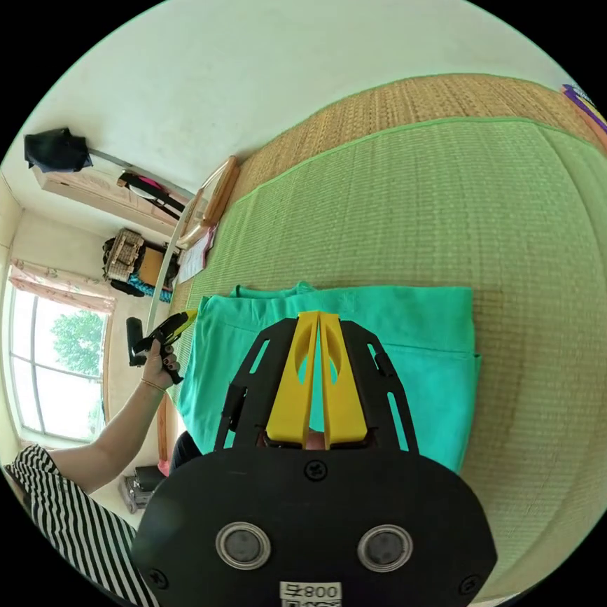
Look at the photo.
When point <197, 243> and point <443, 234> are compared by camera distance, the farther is point <197, 243>.
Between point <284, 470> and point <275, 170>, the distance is 56 centimeters.
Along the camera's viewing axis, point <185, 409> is 37 centimeters out.
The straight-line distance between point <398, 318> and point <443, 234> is 10 centimeters.
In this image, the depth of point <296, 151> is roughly 41 centimeters.
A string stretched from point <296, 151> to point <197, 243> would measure 50 centimeters.
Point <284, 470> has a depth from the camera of 4 centimeters.
